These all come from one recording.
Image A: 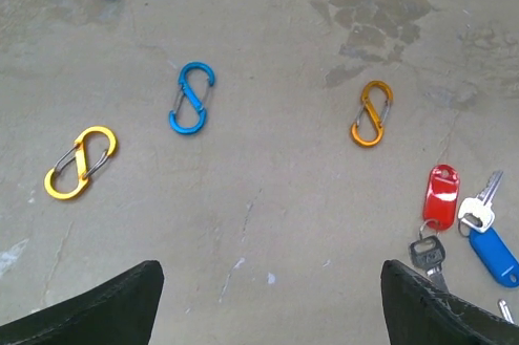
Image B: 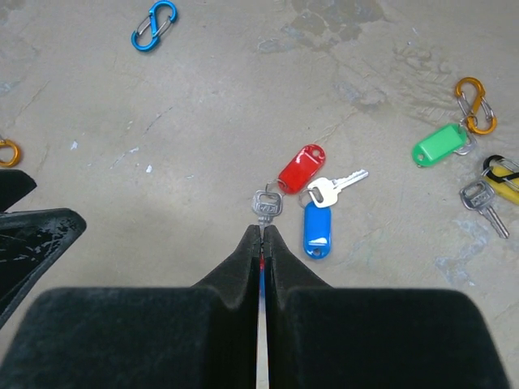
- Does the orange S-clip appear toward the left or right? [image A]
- Right.
